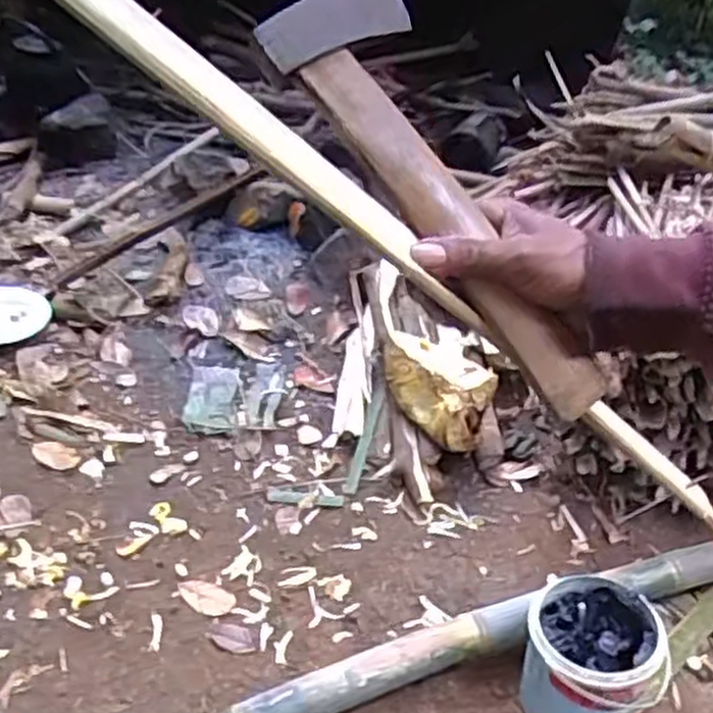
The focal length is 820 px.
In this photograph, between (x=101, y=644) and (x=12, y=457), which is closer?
(x=101, y=644)

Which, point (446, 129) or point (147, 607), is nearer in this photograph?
point (147, 607)

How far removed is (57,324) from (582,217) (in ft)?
4.060

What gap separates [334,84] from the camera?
0.449 meters

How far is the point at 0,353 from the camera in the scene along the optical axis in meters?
1.755

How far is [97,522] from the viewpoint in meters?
1.452

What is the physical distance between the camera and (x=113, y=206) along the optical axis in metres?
2.238

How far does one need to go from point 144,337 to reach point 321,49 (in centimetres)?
147.6

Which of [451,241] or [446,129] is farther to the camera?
[446,129]

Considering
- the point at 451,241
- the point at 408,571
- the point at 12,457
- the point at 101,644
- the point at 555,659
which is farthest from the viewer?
the point at 12,457

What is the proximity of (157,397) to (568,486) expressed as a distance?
0.864 m

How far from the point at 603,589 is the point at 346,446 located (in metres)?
0.625

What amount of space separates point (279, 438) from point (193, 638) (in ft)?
1.557

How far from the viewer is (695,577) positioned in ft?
4.535

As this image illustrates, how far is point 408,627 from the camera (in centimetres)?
131.7

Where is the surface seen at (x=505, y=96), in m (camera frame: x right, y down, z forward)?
(0.450, -0.781, 2.508)

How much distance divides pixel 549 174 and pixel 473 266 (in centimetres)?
169.9

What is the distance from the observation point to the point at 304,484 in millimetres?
1557

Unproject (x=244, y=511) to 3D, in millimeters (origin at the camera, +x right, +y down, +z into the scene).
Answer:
(-207, 287, 1497)

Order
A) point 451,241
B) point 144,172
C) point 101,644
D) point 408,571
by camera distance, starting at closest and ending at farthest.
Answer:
1. point 451,241
2. point 101,644
3. point 408,571
4. point 144,172

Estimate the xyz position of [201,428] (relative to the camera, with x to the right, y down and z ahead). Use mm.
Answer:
(-313, 148, 1648)

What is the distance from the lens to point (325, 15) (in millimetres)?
454

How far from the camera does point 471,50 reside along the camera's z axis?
2316 mm
